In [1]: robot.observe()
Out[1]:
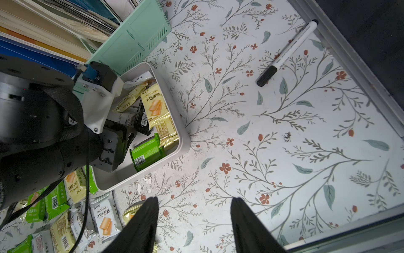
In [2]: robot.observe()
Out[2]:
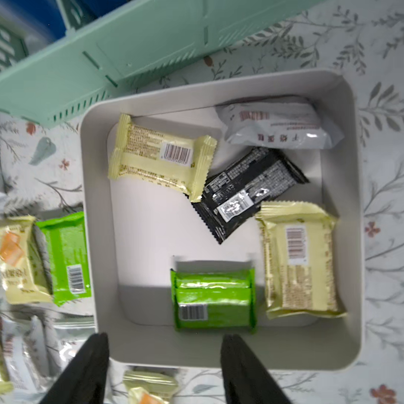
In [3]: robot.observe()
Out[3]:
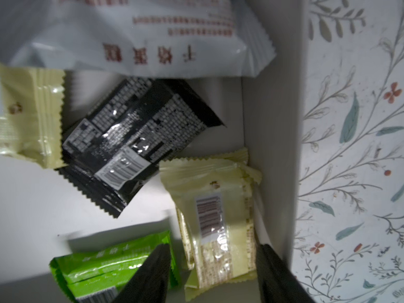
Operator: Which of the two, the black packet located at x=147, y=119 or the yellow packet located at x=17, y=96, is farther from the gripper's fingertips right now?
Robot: yellow packet
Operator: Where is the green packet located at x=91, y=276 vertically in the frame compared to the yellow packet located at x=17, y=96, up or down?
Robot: down
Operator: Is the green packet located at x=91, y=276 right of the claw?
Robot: No.
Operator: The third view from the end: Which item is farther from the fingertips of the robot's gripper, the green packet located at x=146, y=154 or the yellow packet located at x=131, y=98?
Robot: yellow packet
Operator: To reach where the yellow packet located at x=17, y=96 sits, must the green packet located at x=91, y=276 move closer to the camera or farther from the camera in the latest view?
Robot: closer
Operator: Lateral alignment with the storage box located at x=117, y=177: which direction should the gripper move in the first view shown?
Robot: left
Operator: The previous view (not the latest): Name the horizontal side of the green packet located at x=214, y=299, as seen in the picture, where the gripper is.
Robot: left
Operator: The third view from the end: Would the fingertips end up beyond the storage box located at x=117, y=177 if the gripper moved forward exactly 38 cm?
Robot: Yes.
